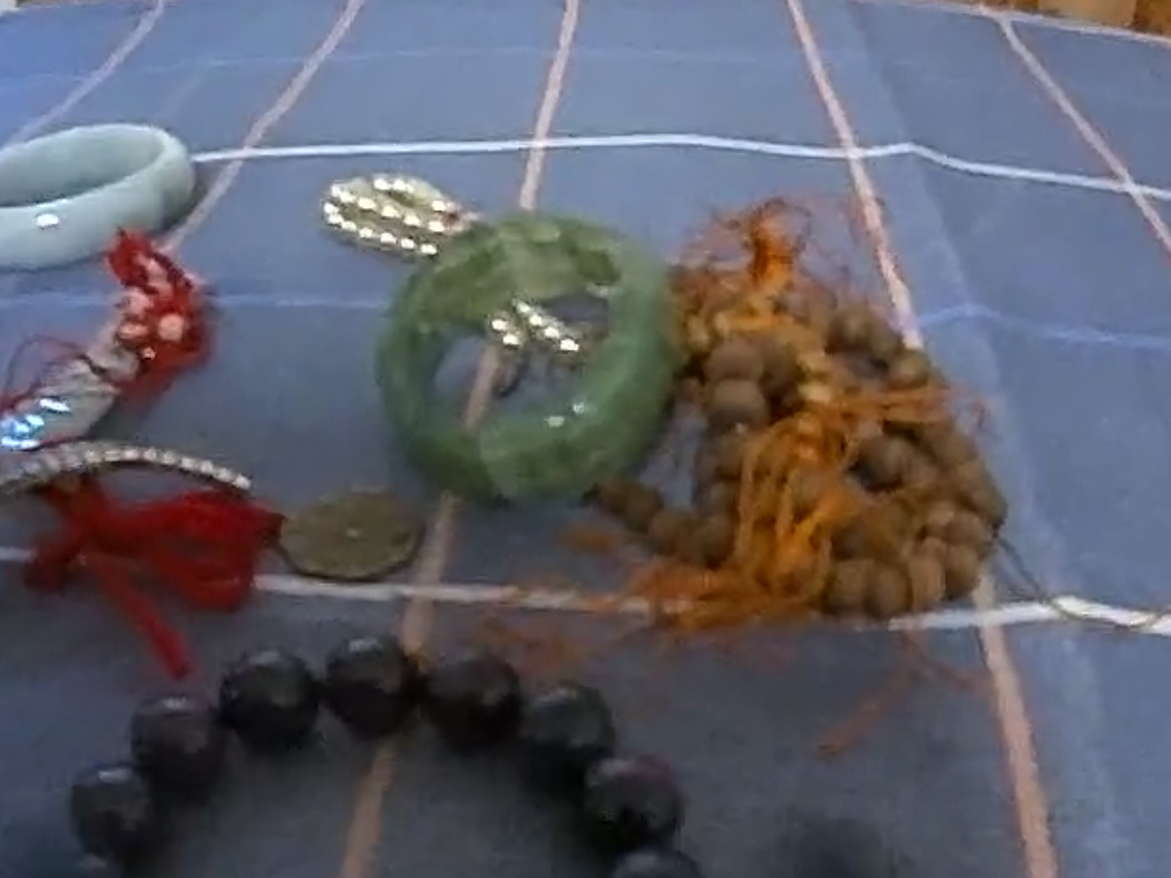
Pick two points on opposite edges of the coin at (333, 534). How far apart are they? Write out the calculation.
Real size ~ 2.4 cm
Edges: (280, 534), (421, 534)
Size in pixels = 421 - 280 = 141 px
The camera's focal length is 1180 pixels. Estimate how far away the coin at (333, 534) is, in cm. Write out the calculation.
Depth = focal length * real size / size in pixels = 1180 * 2.4 / 141 = 20.1 cm
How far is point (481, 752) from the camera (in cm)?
15.8
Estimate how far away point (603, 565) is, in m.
0.18
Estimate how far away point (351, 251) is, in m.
0.28
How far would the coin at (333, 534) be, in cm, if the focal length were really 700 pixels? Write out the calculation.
Depth = focal length * real size / size in pixels = 700 * 2.4 / 141 = 11.9 cm
